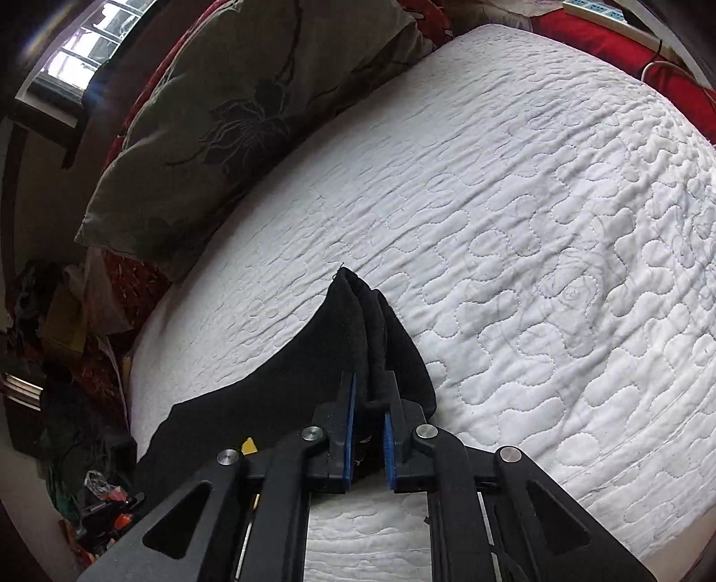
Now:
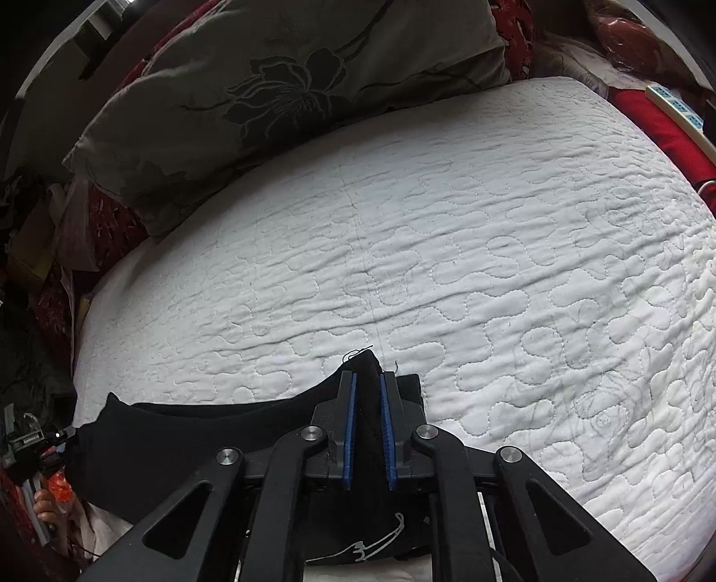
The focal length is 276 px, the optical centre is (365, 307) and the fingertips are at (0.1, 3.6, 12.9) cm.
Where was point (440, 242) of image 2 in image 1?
[389, 198]
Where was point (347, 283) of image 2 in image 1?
[327, 254]
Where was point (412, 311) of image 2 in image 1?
[377, 256]
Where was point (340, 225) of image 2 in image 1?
[315, 215]
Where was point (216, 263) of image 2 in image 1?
[229, 278]
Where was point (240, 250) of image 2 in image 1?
[246, 261]
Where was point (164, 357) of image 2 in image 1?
[203, 366]
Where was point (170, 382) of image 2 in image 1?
[211, 383]
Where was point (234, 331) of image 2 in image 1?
[253, 322]
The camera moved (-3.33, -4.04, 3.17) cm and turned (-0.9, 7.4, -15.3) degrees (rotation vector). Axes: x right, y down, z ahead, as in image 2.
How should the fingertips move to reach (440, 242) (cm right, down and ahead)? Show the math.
In image 1: (389, 198)
Lens distortion: small
Corrected for the turn = (389, 198) rotated by (0.9, -7.4, 15.3) degrees = (382, 200)
Disparity in x = 382 - 440 = -58 px
Pixels from centre = 382 - 365 = 17 px
Depth = (focal length · move right - pixels from centre · move ahead) / disparity = (276 · (-3.33) - 17 · 3.17) / (-58) = (-919.08 - 53.89) / (-58) = -972.97 / (-58) = 16.8 cm
Right of the camera ≈ 4.8 cm
Down from the camera ≈ -4.2 cm
From the fingertips = (right, down, depth) - fingertips = (4.8, -4.2, 16.8) - (0.1, 3.6, 12.9) = (4.7, -7.8, 3.9) cm
Between the fingers? no
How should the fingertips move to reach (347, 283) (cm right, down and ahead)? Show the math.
In image 1: (327, 254)
Lens distortion: small
Corrected for the turn = (327, 254) rotated by (0.9, -7.4, 15.3) degrees = (307, 235)
Disparity in y = 235 - 283 = -48 px
Pixels from centre = 235 - 307 = -72 px
Depth = (focal length · move down - pixels from centre · move ahead) / disparity = (276 · (-4.04) - (-72) · 3.17) / (-48) = (-1115.04 - (-228.24)) / (-48) = -886.8 / (-48) = 18.5 cm
Right of the camera = (x - centre x) · depth / focal length = (347 - 365) · 18.5 / 276 = -1.2 cm
Down from the camera = (y - centre y) · depth / focal length = (283 - 307) · 18.5 / 276 = -1.6 cm
From the fingertips = (right, down, depth) - fingertips = (-1.2, -1.6, 18.5) - (0.1, 3.6, 12.9) = (-1.3, -5.2, 5.6) cm
Between the fingers? no
